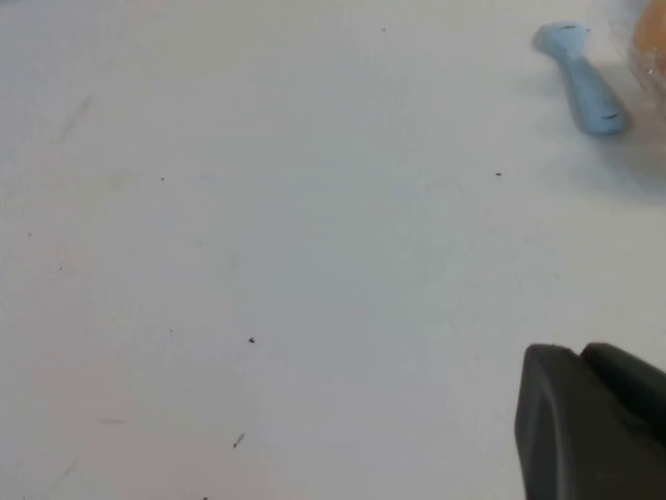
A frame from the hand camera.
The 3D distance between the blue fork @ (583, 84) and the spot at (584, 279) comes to 152 millimeters.
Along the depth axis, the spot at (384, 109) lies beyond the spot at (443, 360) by 124 millimeters.
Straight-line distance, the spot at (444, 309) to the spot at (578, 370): 187 millimeters.
